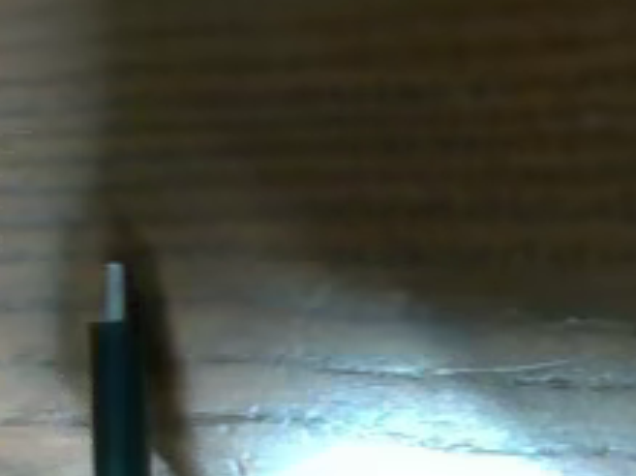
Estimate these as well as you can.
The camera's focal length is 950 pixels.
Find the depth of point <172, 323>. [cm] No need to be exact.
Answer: 12 cm
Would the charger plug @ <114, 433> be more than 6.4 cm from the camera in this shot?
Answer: yes
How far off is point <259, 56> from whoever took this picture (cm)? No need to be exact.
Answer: 11 cm
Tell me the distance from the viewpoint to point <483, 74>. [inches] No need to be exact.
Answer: 4 in
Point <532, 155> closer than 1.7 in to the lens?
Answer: no
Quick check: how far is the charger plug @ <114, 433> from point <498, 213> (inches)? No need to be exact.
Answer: 2 in
